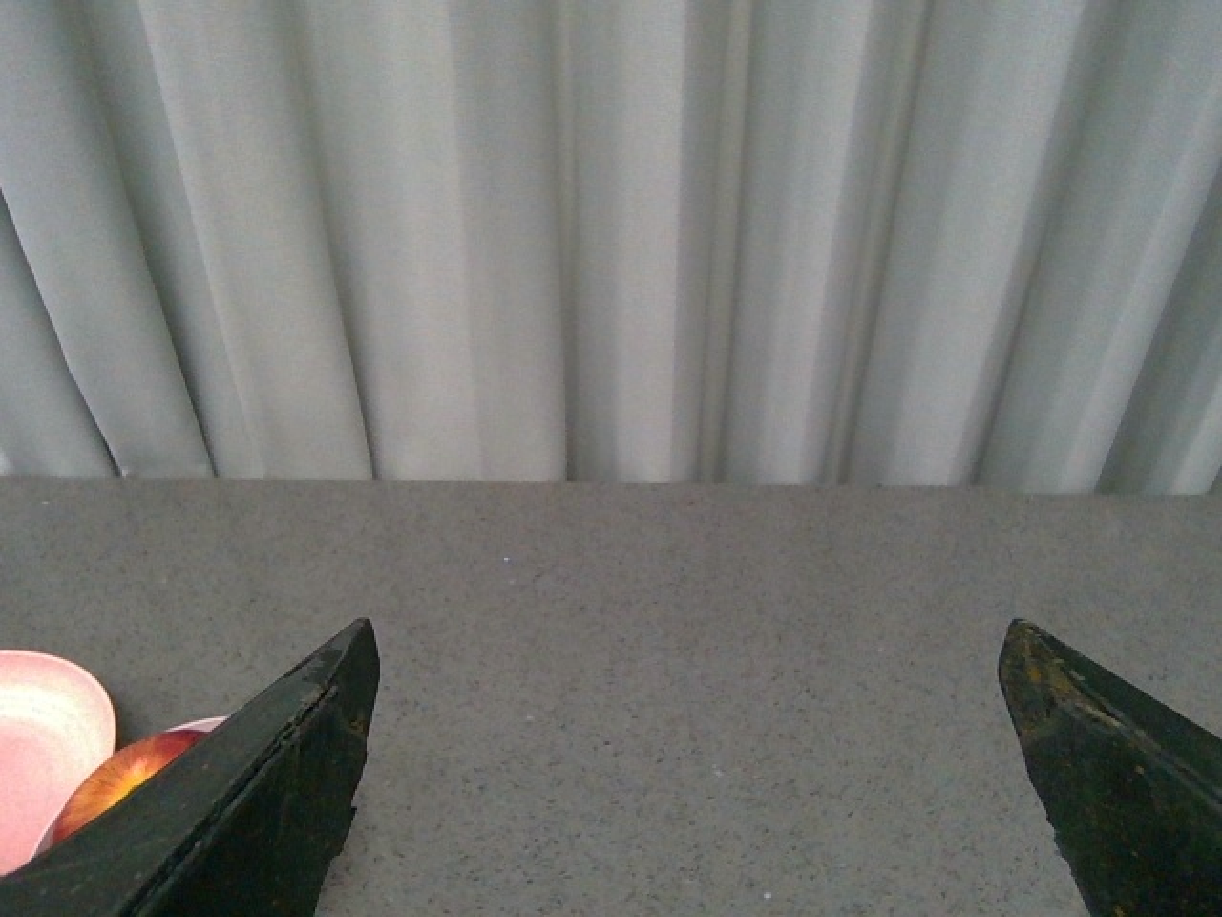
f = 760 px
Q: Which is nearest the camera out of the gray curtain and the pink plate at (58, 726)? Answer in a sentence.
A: That would be the pink plate.
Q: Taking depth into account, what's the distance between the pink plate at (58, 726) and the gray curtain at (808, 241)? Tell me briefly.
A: 61.0cm
